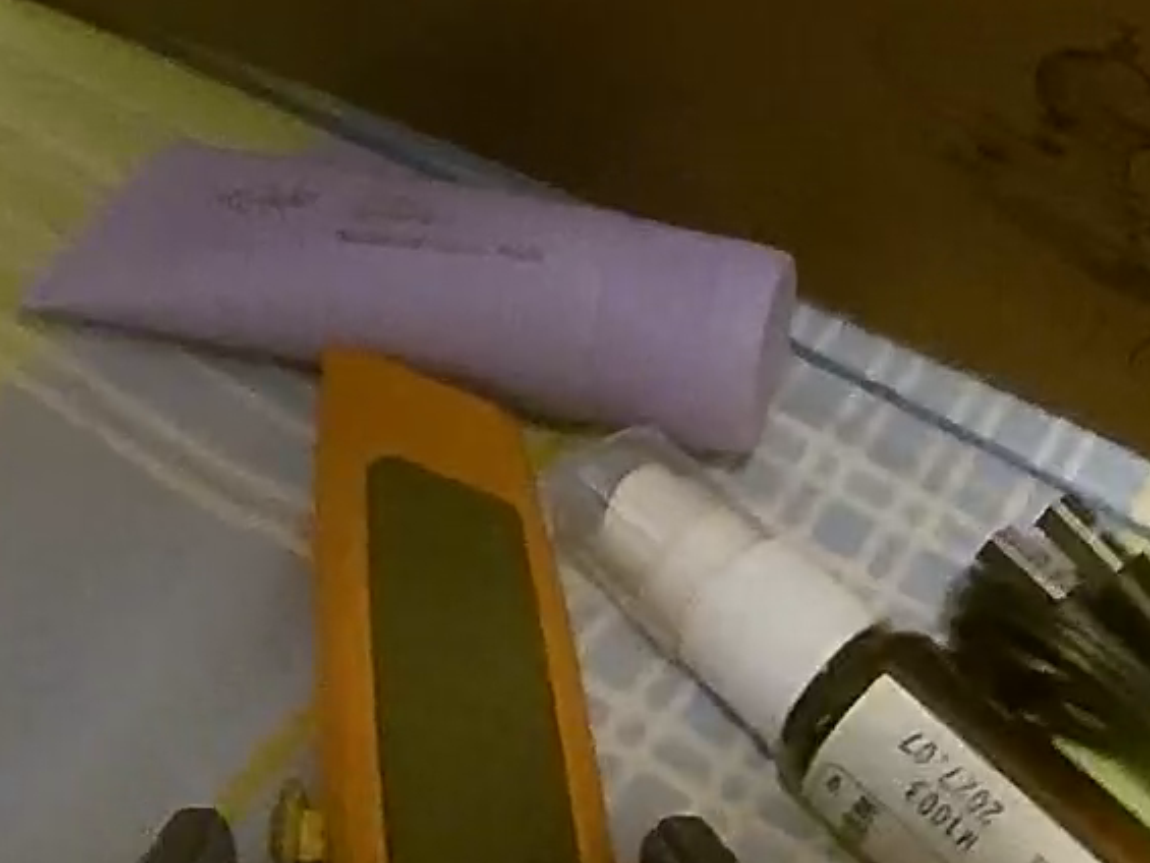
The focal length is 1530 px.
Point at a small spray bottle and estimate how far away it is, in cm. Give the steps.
Location: (967, 809)
Edges: (782, 779), (910, 631)
Span in the image = sqrt((910 - 782)**2 + (779 - 631)**2) = 196 px
Real span ~ 2.2 cm
Depth = focal length * real span / span in the image = 1530 * 2.2 / 196 = 17.2 cm
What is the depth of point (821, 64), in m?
0.196
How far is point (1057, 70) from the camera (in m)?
0.176
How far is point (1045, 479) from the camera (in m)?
0.212
